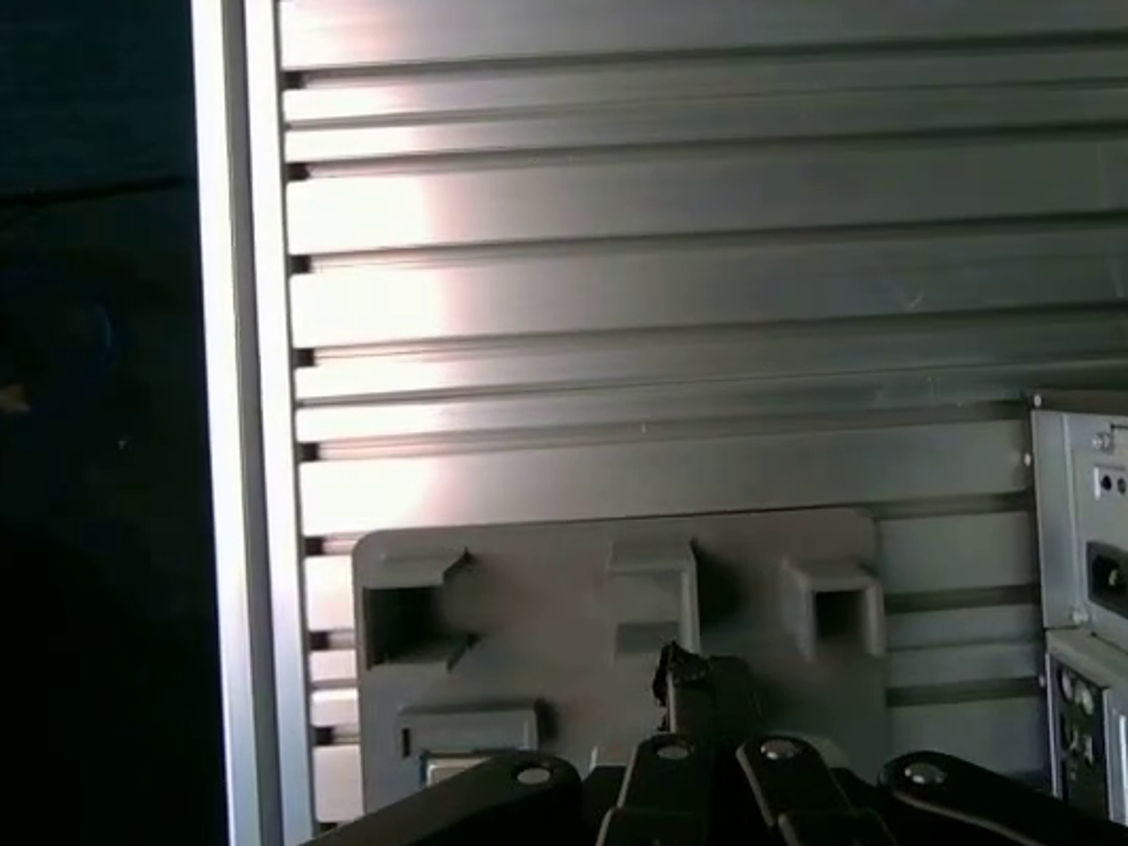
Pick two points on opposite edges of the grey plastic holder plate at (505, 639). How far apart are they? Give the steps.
Actual size ≈ 19.4 cm
Edges: (360, 671), (882, 636)
Size in the image = √((882 − 360)² + (671 − 636)²) = 523 px
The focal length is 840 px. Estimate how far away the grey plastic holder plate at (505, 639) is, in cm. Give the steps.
Distance = focal length × actual size ÷ size in the image = 840 × 19.4 ÷ 523 = 31.2 cm
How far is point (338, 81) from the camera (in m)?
0.360
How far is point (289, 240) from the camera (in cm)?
35.8
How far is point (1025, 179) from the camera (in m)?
0.364
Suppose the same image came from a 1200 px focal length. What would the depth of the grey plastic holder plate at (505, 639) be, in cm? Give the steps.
Distance = focal length × actual size ÷ size in the image = 1200 × 19.4 ÷ 523 = 44.5 cm
